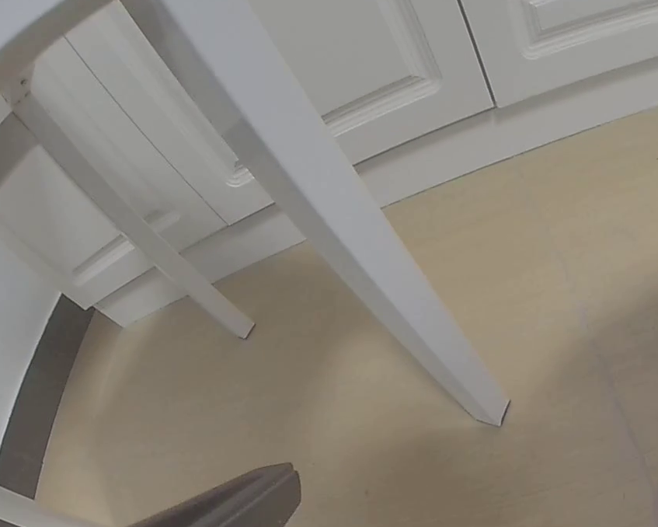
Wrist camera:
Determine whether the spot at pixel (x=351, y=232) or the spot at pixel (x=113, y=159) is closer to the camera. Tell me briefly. It looks like the spot at pixel (x=351, y=232) is nearer.
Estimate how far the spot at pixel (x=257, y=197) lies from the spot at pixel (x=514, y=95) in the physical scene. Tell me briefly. Roughly 35.7 cm in a straight line.
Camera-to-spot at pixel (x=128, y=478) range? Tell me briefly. About 53.4 cm.
